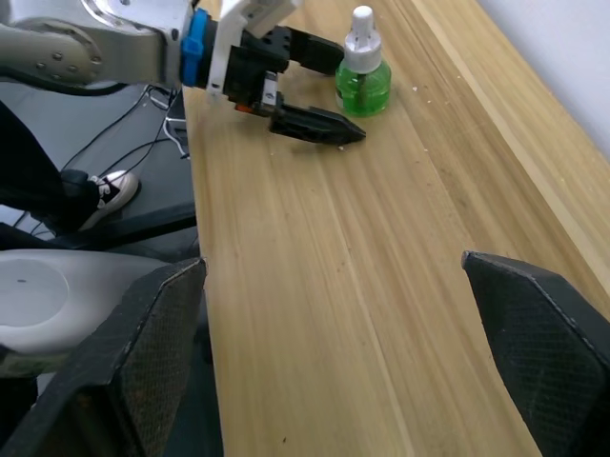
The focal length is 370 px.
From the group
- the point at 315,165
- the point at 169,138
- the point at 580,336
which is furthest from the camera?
the point at 169,138

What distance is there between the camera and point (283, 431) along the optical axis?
22.6 cm

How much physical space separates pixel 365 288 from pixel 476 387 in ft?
0.292

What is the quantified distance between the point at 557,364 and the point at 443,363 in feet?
0.595

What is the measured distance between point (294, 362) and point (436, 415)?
91 mm

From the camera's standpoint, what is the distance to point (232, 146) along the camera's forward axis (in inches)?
12.82

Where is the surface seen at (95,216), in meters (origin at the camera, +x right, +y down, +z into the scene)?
(-0.559, -0.033, 0.989)

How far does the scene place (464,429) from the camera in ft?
0.708

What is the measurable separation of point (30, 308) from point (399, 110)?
34.9 cm

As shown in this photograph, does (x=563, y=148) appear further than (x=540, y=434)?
Yes

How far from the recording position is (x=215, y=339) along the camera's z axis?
256mm

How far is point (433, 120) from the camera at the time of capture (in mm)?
312

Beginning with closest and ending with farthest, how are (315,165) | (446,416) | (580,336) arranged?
(580,336) < (446,416) < (315,165)

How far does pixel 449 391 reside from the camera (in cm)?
22.5

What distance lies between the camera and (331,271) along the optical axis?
26.8 centimetres

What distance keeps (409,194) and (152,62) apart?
0.679 ft

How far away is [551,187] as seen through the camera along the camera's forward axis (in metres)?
0.272

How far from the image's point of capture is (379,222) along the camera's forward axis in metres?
0.280

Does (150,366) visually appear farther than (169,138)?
No

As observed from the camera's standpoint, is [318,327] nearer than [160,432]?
No

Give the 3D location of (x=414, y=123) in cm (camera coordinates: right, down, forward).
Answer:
(9.2, -8.9, 31.4)

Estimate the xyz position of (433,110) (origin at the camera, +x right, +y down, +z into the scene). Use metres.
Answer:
(0.109, -0.101, 0.317)

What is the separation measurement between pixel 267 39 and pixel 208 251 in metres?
0.163
